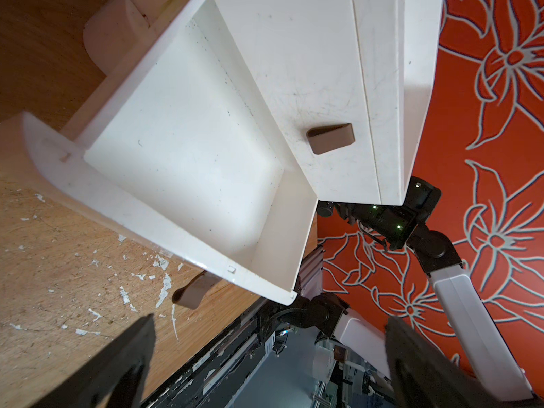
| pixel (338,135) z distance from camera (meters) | 0.187 |
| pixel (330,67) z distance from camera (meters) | 0.142 |
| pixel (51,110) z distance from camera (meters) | 0.185 |
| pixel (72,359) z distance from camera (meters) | 0.211 |
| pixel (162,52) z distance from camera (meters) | 0.109 |
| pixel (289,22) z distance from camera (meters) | 0.129 |
